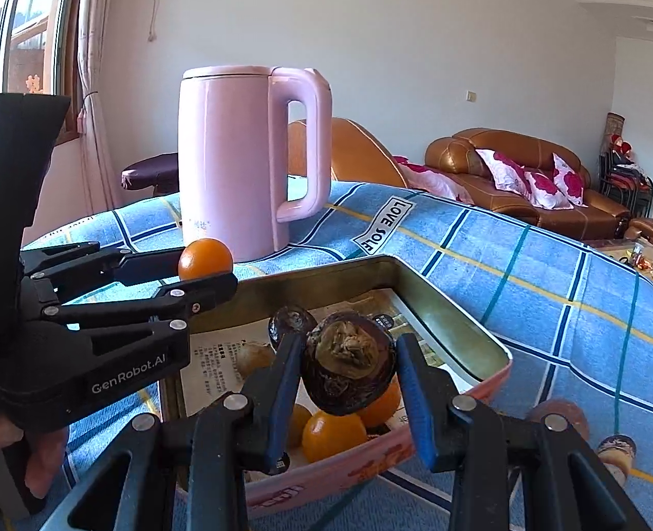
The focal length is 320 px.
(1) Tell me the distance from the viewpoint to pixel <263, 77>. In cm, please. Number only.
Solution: 26.7
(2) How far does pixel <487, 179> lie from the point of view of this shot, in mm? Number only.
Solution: 1985
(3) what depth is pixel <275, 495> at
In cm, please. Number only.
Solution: 11.0
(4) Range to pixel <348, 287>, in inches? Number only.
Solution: 10.8
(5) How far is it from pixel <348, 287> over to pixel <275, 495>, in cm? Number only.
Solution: 18.8
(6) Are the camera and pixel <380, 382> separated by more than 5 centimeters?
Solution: Yes
